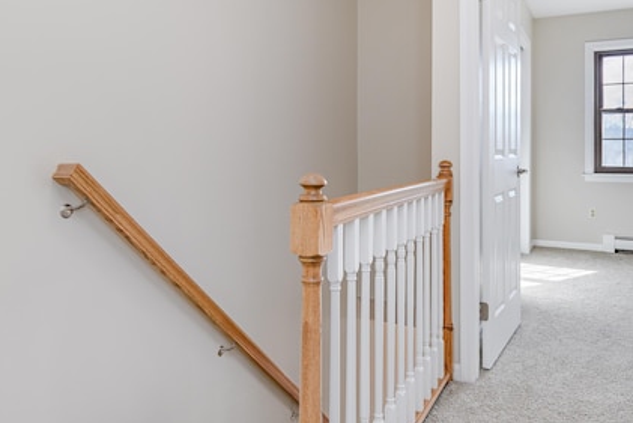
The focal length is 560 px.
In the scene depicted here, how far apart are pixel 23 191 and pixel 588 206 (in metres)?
5.41

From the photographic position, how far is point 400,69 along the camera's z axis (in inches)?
154

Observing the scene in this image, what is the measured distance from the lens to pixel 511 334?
3.12 meters

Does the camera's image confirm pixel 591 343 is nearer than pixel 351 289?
No

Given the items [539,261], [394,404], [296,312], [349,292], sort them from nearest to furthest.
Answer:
[349,292]
[394,404]
[296,312]
[539,261]

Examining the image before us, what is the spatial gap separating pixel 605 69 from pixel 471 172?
3.98 meters

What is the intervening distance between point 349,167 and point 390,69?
76cm

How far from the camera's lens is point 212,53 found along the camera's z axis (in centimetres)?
265

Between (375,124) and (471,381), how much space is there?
2.07 metres

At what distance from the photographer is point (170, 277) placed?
84.2 inches

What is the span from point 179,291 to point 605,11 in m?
5.18

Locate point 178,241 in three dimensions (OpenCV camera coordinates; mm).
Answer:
(-603, 130, 2455)

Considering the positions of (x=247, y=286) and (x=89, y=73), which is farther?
(x=247, y=286)

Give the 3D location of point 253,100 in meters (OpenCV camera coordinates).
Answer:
(-0.33, -0.59, 2.94)

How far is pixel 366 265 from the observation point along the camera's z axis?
1643mm

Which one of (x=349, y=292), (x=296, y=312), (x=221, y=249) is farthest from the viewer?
(x=296, y=312)

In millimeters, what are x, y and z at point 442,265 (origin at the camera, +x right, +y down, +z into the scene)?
(579, 246, 2531)

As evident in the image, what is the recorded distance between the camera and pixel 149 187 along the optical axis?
2298 mm

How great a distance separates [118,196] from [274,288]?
4.00 ft

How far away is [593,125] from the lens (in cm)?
560

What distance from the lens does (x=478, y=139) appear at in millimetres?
2539

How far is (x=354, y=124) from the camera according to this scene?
4.03 m
